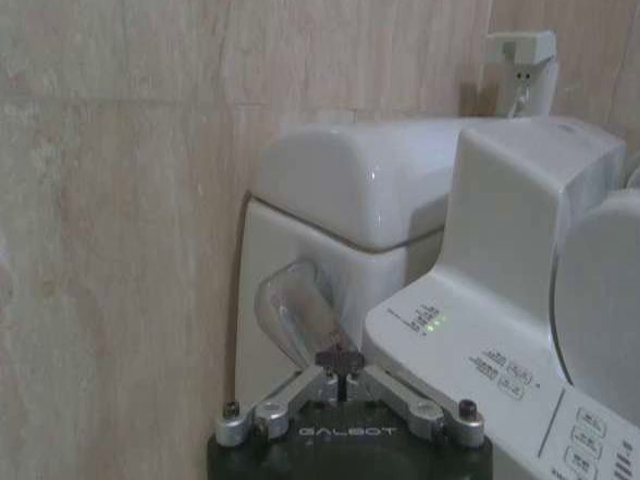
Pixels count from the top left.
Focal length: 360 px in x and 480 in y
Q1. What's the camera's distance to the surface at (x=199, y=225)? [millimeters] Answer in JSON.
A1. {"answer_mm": 389}

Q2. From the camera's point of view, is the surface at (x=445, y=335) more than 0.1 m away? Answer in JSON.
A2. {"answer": true}

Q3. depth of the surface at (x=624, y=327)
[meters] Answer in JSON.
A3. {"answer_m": 0.196}

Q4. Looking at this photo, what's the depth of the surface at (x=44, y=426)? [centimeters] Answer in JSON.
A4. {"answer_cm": 30.3}

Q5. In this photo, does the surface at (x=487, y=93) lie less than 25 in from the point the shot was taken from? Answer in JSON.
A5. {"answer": false}

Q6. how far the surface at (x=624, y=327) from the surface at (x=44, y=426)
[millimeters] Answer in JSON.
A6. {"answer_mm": 431}

